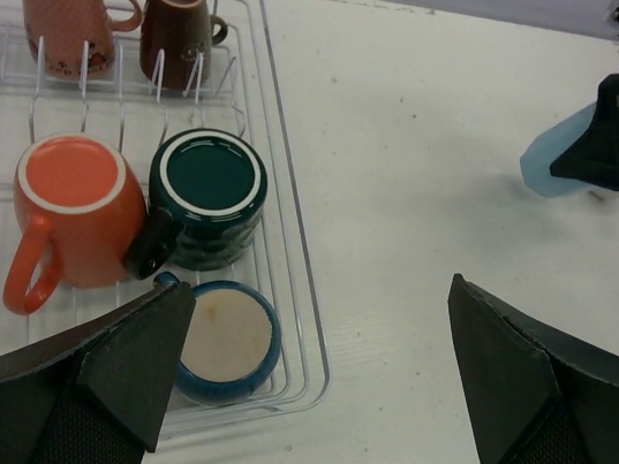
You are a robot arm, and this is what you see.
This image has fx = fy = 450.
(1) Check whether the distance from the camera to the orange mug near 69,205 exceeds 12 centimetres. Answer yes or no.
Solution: yes
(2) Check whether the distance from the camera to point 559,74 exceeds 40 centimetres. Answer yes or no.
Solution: yes
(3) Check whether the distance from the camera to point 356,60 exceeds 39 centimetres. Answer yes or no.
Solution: yes
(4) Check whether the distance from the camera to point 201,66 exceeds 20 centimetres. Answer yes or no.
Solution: yes
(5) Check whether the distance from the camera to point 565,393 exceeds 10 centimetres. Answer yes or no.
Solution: no
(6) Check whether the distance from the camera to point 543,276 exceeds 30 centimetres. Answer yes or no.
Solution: yes
